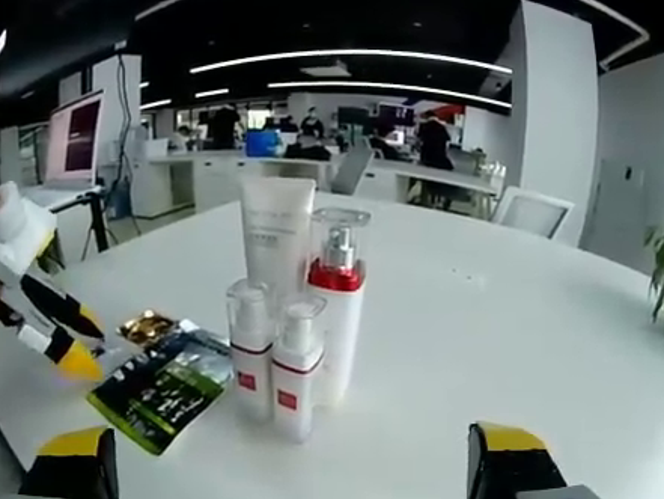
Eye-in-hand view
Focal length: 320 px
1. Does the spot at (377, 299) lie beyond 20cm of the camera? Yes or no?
Yes.
